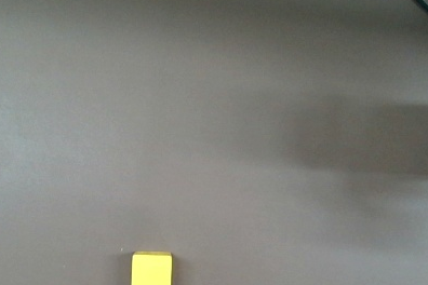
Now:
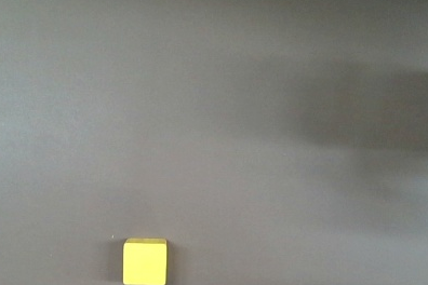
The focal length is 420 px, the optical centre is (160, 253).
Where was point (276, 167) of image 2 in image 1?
[271, 188]
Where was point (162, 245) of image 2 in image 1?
[168, 257]
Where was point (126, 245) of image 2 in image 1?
[135, 257]
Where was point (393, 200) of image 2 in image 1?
[380, 218]
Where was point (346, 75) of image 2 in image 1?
[334, 106]
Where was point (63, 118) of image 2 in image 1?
[78, 141]
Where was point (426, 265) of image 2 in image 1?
[412, 278]
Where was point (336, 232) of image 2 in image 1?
[328, 248]
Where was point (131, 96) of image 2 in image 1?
[140, 123]
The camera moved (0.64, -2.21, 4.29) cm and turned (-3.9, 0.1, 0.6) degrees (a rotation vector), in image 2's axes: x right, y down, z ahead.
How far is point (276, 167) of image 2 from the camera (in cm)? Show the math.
Match in image 1: (271, 188)
Lens distortion: small
With the camera's turn undone = (271, 188) rotated by (3.9, -0.1, -0.6) degrees = (271, 157)
Disparity in y = 157 - 167 = -10 px
Pixels from centre = 157 - 253 = -96 px
Depth = (focal length * move down - pixels from centre * move ahead) / disparity = (420 * (-2.21) - (-96) * 4.29) / (-10) = (-928.2 - (-411.84)) / (-10) = -516.36 / (-10) = 51.6 cm
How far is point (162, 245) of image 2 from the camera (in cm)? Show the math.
Match in image 1: (168, 257)
Lens distortion: small
With the camera's turn undone = (168, 257) rotated by (3.9, -0.1, -0.6) degrees = (167, 228)
Disparity in y = 228 - 245 = -17 px
Pixels from centre = 228 - 253 = -25 px
Depth = (focal length * move down - pixels from centre * move ahead) / disparity = (420 * (-2.21) - (-25) * 4.29) / (-17) = (-928.2 - (-107.25)) / (-17) = -820.95 / (-17) = 48.3 cm
